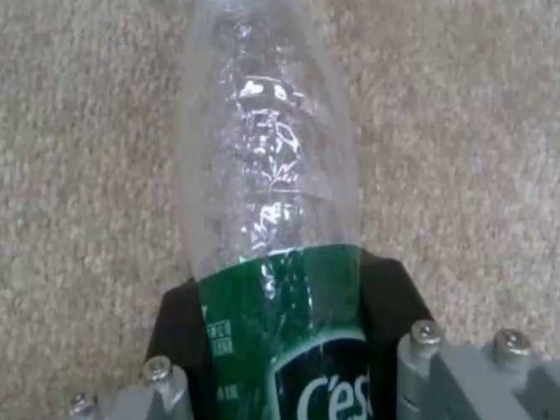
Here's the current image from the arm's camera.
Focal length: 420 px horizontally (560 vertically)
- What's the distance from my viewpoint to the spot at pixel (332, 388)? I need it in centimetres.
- 9.1 centimetres
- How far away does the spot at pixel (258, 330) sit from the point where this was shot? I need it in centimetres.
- 9.1 centimetres
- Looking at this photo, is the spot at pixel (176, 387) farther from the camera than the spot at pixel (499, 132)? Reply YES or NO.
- NO
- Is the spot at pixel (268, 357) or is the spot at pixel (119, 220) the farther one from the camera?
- The spot at pixel (119, 220)
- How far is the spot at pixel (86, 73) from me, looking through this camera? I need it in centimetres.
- 12.8 centimetres
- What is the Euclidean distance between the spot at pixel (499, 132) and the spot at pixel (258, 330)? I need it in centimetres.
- 13.5 centimetres
